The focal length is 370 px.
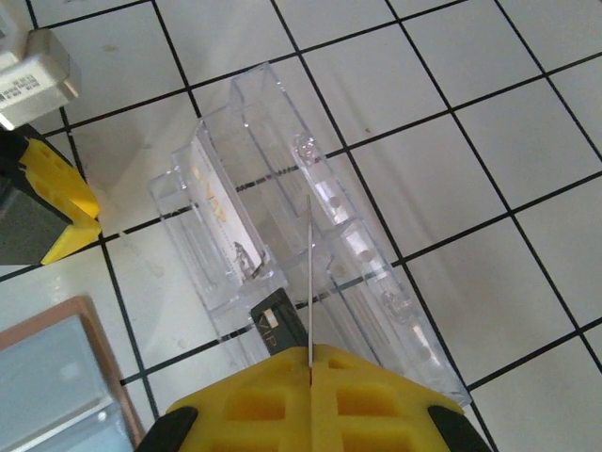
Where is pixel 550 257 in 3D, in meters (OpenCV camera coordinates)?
(0.195, 0.021, 0.287)

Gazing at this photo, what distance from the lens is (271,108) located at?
0.306 m

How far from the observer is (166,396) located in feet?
0.809

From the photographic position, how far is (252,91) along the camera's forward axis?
1.014 ft

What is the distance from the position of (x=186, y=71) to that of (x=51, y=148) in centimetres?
12.4

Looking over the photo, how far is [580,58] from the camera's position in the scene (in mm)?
337

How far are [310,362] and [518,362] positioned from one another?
0.252 m

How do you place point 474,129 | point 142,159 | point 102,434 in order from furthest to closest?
point 474,129, point 142,159, point 102,434

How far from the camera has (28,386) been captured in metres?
0.236

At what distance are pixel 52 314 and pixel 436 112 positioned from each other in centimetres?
33.3

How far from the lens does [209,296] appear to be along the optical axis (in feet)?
0.871

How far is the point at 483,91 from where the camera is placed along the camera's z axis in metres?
0.322

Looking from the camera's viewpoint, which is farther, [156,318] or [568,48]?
[568,48]

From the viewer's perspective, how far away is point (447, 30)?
1.106ft

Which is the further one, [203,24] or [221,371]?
[203,24]

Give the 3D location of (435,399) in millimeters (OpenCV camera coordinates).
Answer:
(23, 29, 64)

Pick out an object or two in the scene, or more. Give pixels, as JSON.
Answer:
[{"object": "thin credit card", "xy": [308, 273]}, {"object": "black credit card", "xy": [277, 325]}, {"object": "whitish credit card", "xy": [218, 202]}, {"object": "clear plastic tray", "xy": [339, 267]}]

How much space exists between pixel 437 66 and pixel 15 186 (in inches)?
12.79
